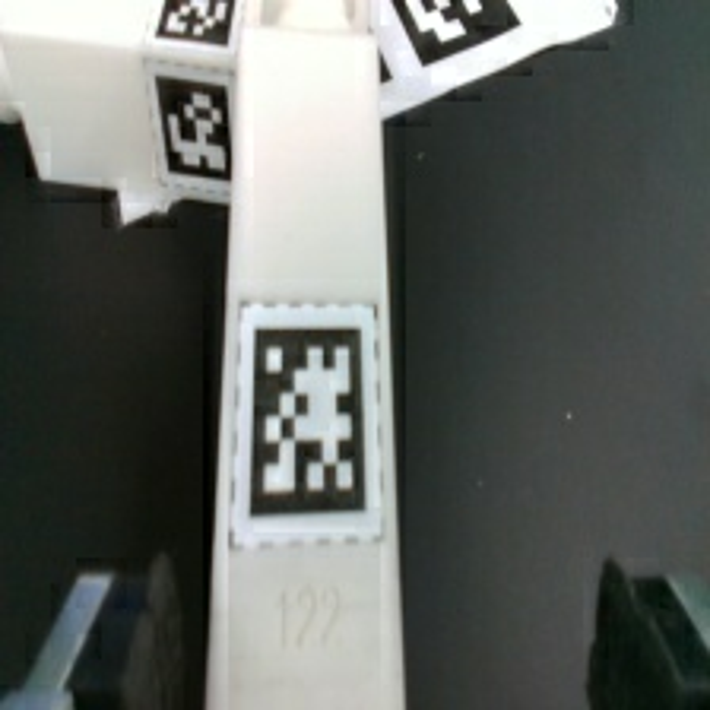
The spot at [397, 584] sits 84 mm from the camera.
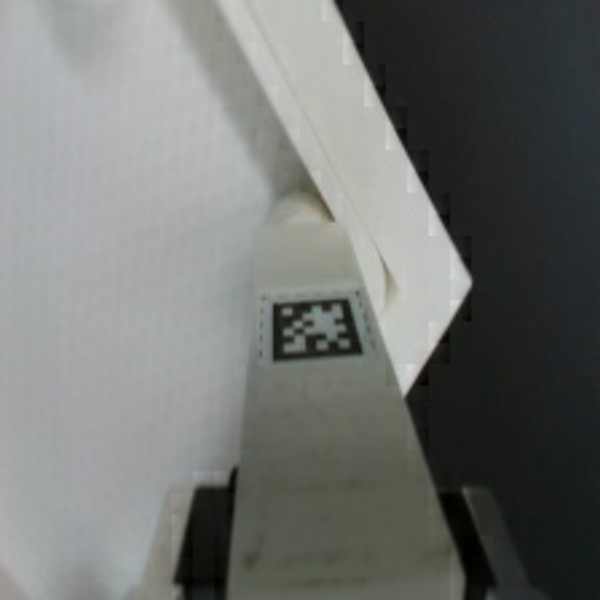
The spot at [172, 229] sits 176 mm from the camera.
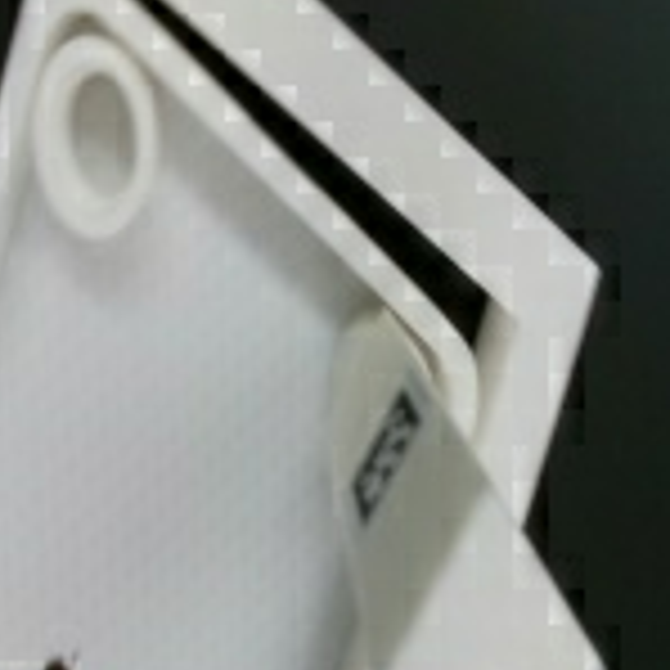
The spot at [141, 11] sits 209 mm from the camera.
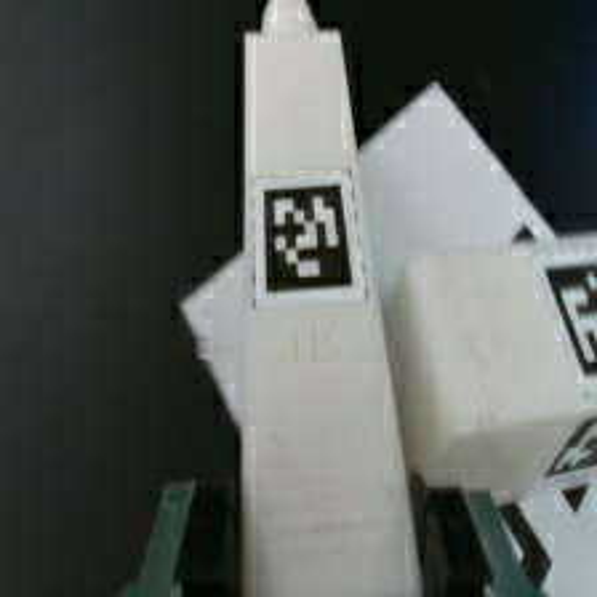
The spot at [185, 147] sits 161 mm from the camera.
